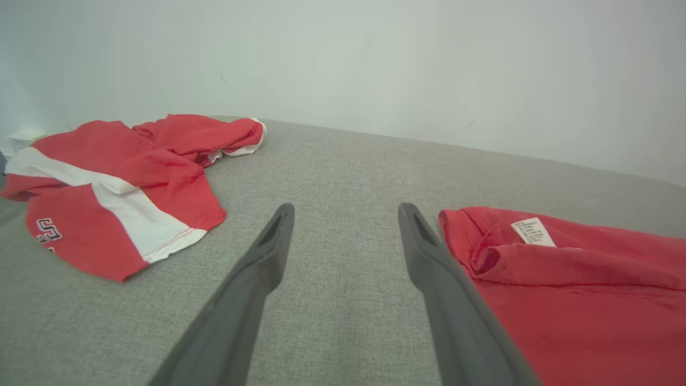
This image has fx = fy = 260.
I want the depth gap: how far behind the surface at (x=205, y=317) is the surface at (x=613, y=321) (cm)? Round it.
Approximately 11 cm.
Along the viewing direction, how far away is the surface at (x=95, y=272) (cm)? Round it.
Approximately 18 cm.
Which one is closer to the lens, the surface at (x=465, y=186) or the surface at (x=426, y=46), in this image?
The surface at (x=465, y=186).
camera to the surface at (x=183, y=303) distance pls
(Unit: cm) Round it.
Approximately 17 cm.
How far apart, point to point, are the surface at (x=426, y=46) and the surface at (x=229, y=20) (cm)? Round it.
Approximately 40 cm.
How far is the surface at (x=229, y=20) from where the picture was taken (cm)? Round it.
Approximately 51 cm.
